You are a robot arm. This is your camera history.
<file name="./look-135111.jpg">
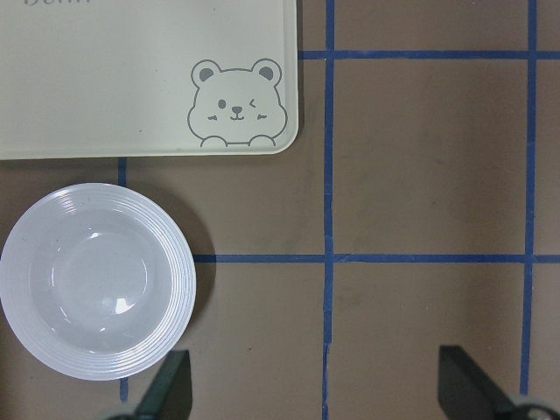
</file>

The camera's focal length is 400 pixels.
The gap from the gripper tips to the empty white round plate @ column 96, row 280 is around 15.7 inches.
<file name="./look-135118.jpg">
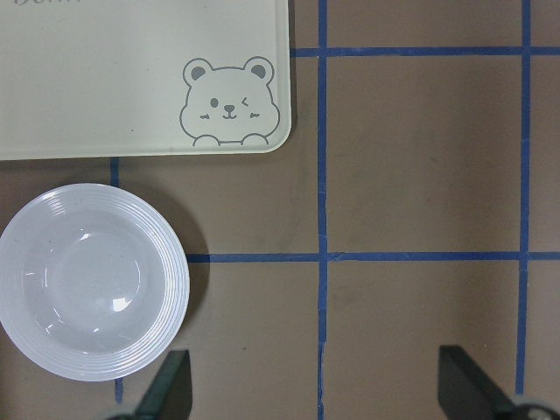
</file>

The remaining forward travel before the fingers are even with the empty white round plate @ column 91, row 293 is 12.5 inches.
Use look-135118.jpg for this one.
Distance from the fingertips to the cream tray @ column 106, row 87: 16.9 inches.
